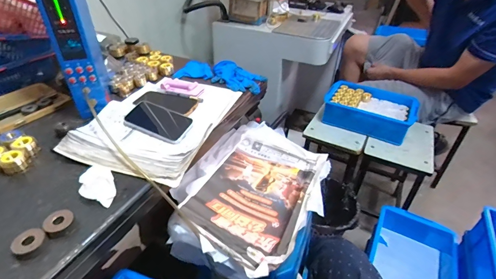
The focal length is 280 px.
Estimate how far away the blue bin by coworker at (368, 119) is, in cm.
122.8
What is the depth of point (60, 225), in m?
0.42
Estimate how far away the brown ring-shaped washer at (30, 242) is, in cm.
40.2
